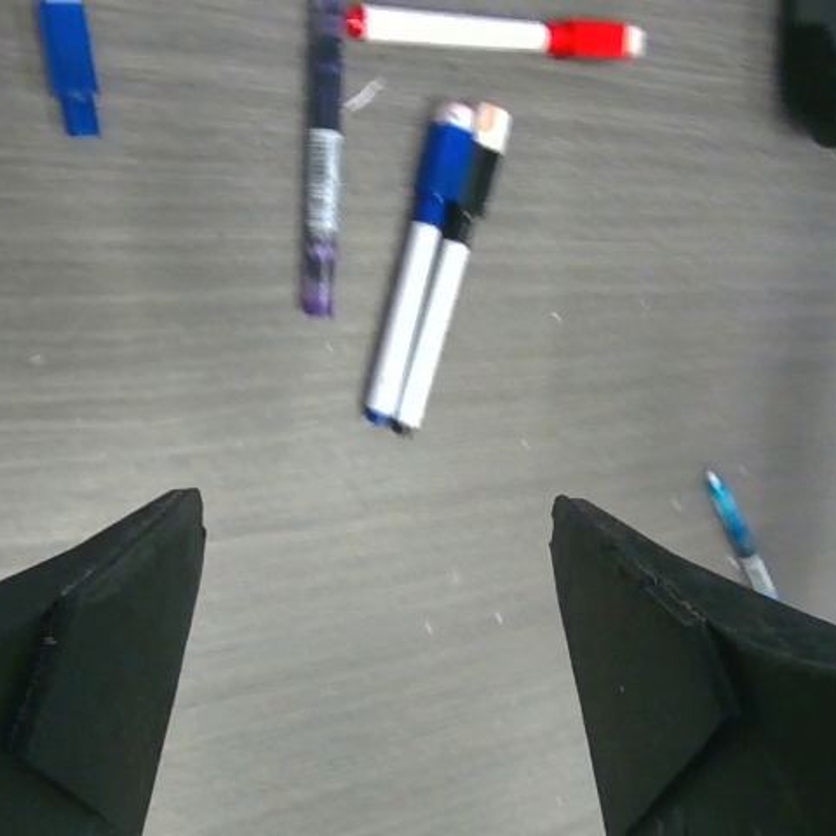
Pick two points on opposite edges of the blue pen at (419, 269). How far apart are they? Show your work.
Physical size ~ 11.0 cm
Edges: (383, 424), (459, 103)
Apparent size = sqrt((459 - 383)**2 + (424 - 103)**2) = 330 px
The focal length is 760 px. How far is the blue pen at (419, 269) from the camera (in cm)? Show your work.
Depth = focal length * physical size / apparent size = 760 * 11.0 / 330 = 25.3 cm
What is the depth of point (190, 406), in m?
0.246
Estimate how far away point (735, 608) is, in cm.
8.7
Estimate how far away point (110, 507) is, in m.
0.243
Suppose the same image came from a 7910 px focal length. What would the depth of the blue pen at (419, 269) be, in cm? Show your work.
Depth = focal length * physical size / apparent size = 7910 * 11.0 / 330 = 263.7 cm
